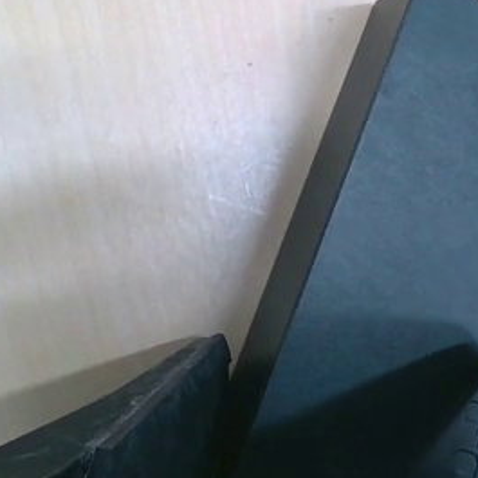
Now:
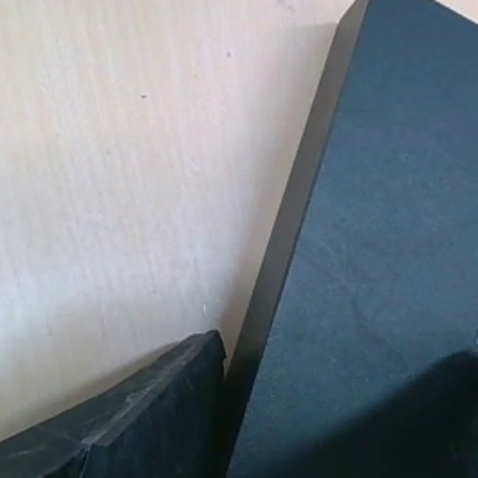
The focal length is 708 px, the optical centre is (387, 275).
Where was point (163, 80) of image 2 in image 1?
[268, 44]
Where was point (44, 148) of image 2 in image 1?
[157, 113]
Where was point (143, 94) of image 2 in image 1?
[249, 58]
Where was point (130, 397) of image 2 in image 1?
on the gripper
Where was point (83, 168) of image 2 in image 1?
[194, 134]
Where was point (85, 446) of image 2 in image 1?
on the gripper
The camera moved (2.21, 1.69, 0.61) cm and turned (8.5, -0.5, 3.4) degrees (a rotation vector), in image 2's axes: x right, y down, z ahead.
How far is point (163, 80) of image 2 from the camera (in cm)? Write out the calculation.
Same point in image 1: (268, 44)
Lens distortion: small
Without the rotation = (268, 44) rotated by (-8.5, 0.5, -3.4) degrees = (268, 163)
Disparity in x = 268 - 163 = 105 px
Pixels from centre = 268 - 387 = -119 px
Depth = (focal length · move right - pixels from centre · move ahead) / disparity = (708 · 2.21 - (-119) · 0.61) / 105 = (1564.68 - (-72.59)) / 105 = 1637.27 / 105 = 15.6 cm
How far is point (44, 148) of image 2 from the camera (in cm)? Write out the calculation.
Same point in image 1: (157, 113)
Lens distortion: small
Without the rotation = (157, 113) rotated by (-8.5, 0.5, -3.4) degrees = (163, 234)
Disparity in x = 163 - 44 = 119 px
Pixels from centre = 163 - 387 = -224 px
Depth = (focal length · move right - pixels from centre · move ahead) / disparity = (708 · 2.21 - (-224) · 0.61) / 119 = (1564.68 - (-136.64)) / 119 = 1701.32 / 119 = 14.3 cm
